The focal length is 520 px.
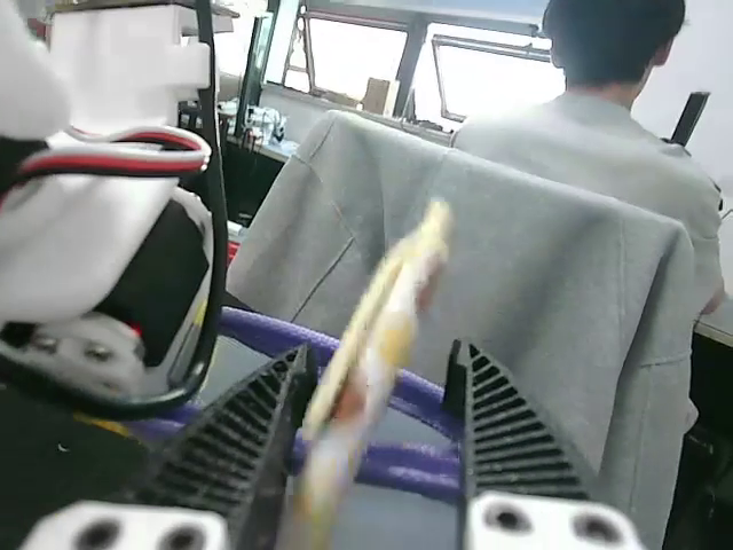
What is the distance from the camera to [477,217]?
54.3cm

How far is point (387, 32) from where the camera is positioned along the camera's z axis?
227.9 centimetres

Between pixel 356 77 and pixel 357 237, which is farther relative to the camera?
pixel 356 77

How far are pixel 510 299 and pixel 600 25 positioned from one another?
1.391ft

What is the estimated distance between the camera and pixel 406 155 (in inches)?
22.93

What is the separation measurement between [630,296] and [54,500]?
486mm

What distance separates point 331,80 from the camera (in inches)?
94.07

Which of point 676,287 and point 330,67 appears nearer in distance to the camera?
point 676,287

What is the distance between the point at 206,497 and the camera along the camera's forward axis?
81 mm

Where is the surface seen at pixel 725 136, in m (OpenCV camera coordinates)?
(1.165, -0.418, 1.657)

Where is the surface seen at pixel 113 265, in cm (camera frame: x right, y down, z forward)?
(-5.2, -0.1, 11.0)

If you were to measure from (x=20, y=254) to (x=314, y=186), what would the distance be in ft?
1.769

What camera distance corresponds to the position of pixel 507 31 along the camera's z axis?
2.081m

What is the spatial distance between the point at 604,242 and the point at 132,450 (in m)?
0.438

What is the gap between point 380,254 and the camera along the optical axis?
1.998ft

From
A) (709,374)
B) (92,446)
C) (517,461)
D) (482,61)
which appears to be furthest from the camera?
(482,61)

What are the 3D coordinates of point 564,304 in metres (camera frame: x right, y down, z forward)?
(0.204, 0.036, 0.521)

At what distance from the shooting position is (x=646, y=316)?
0.510m

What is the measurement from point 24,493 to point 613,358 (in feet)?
1.579

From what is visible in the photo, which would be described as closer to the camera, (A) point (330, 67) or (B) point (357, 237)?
(B) point (357, 237)

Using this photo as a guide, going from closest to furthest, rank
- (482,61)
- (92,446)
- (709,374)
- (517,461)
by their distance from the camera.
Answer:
(517,461) < (92,446) < (709,374) < (482,61)

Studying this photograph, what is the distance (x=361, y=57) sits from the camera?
7.681ft
